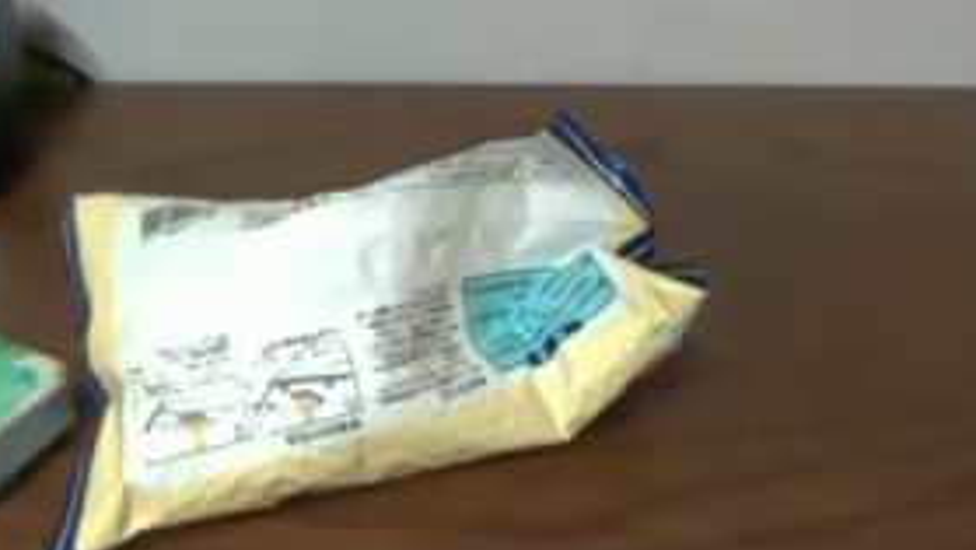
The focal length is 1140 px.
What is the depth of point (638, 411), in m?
0.373
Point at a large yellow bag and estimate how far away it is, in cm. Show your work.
Pixel: (383, 331)
Edges: (86, 379), (652, 233)
Size in the image = sqrt((652 - 86)^2 + (379 - 233)^2) = 585 px
Physical size ≈ 18.0 cm
Depth = focal length * physical size / size in the image = 1140 * 18.0 / 585 = 35.1 cm
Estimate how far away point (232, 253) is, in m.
0.336
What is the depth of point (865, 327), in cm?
41.2
